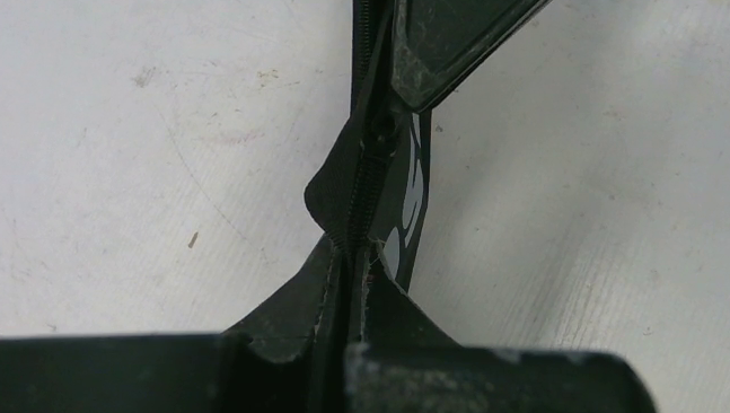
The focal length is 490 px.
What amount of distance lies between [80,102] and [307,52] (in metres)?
0.181

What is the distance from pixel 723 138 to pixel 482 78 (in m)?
0.148

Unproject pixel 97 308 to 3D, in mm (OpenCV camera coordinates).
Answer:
(-190, 73, 350)

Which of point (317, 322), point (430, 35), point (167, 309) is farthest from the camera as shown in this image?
point (167, 309)

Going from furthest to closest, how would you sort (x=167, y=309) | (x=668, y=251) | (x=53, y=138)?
(x=53, y=138) > (x=167, y=309) > (x=668, y=251)

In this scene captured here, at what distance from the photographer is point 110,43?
1.214 feet

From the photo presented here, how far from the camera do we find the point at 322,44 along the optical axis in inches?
13.34

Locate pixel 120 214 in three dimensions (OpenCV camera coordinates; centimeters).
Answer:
(-17.7, 0.6, 35.4)

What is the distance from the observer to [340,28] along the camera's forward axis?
33.7 centimetres

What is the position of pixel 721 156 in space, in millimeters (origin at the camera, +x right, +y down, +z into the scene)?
(214, -30, 287)

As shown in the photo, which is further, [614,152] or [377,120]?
[614,152]

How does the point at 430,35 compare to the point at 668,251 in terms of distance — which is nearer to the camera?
the point at 430,35

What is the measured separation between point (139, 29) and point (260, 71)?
0.349 ft

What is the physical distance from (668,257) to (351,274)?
0.256 metres

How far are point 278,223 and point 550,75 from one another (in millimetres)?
203

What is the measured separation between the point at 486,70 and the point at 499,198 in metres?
0.084

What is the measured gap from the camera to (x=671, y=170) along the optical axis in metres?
0.291

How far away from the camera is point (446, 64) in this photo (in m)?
0.132

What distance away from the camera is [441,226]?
0.313 m

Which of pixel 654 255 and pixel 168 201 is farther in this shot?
pixel 168 201

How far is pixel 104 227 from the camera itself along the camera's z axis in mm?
356

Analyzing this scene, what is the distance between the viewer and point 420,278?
31.2 cm

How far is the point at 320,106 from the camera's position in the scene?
0.335m
